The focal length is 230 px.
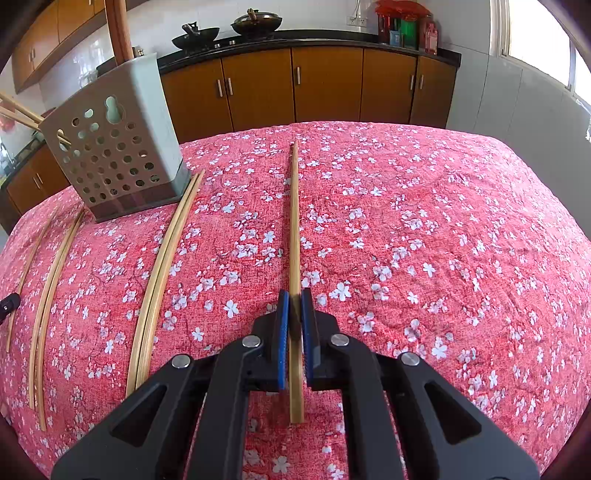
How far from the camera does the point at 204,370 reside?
0.07 meters

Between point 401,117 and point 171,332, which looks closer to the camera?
point 171,332

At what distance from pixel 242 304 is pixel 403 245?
0.12 meters

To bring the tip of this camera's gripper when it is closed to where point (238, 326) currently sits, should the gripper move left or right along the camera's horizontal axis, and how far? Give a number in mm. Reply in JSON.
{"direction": "left", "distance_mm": 33}

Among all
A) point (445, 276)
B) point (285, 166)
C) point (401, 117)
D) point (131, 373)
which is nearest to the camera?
point (131, 373)

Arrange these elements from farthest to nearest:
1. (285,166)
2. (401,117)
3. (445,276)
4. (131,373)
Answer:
1. (401,117)
2. (285,166)
3. (445,276)
4. (131,373)

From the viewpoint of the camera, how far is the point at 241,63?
93.4 cm

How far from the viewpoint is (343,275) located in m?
0.14

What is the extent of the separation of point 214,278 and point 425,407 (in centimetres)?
13.5

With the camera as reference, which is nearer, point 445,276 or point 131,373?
point 131,373

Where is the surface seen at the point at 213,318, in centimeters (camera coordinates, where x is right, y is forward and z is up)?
(-4.9, 12.4, -4.6)

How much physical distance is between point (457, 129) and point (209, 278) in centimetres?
184.8

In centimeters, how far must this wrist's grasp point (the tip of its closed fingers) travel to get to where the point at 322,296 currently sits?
1.5

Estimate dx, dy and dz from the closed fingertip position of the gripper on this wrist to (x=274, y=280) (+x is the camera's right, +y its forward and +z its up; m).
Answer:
(-0.014, 0.011, 0.011)

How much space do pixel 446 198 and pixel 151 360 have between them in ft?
0.91

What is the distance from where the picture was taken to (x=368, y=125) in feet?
0.99

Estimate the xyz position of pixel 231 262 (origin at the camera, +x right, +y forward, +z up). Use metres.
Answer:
(-0.043, 0.150, -0.015)

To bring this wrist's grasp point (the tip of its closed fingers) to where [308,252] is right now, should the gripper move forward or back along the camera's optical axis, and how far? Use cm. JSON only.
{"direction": "forward", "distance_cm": 2.4}

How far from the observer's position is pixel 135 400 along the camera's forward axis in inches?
1.71

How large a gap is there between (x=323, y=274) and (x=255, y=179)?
12.2cm

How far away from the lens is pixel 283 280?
0.457 feet

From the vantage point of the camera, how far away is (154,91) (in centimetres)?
13.5

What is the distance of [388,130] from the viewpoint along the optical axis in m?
0.29

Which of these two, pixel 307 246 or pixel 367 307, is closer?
pixel 367 307

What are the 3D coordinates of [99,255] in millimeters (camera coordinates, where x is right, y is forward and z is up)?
(-185, 157, -14)

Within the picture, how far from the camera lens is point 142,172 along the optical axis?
0.17 metres

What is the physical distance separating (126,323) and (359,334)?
0.496 ft
